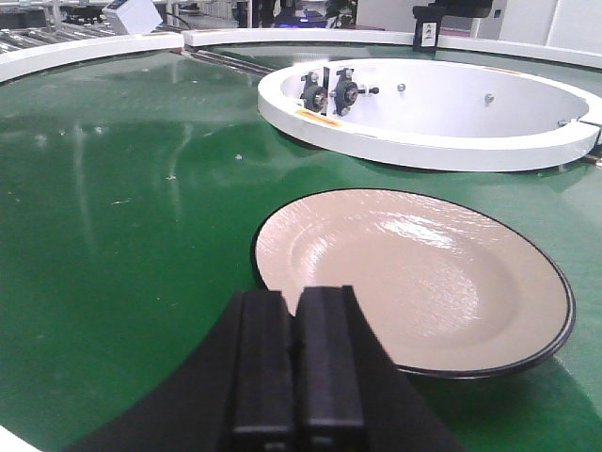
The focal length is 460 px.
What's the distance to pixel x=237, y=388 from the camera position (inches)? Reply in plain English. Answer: Estimated at 3.3 inches.
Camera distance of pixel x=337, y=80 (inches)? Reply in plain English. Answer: About 40.6 inches from the camera.
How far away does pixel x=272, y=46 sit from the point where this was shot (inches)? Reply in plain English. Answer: 56.6 inches.
